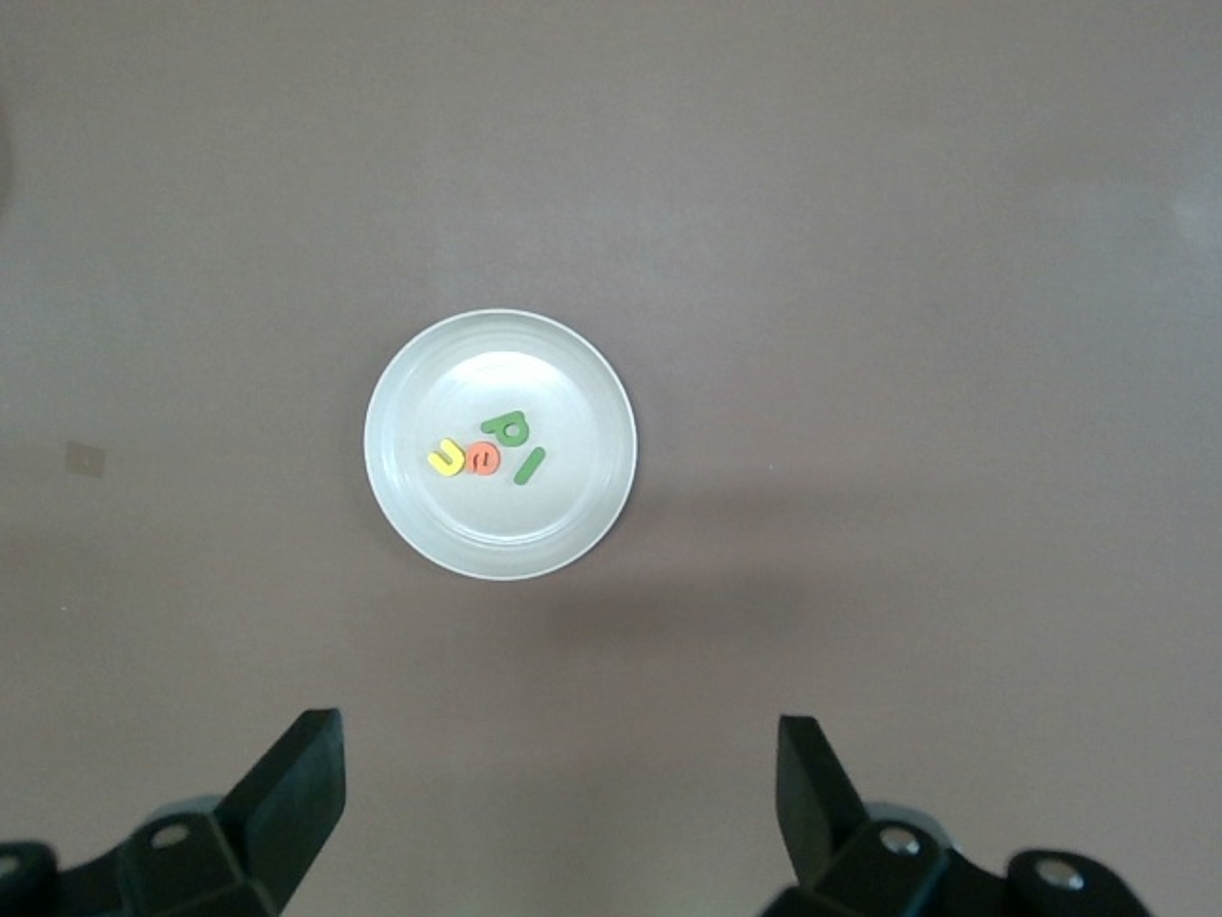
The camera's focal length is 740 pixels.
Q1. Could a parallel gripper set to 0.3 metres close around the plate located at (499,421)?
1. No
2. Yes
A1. 2. Yes

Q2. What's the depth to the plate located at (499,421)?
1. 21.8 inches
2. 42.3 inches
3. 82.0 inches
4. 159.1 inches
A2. 1. 21.8 inches

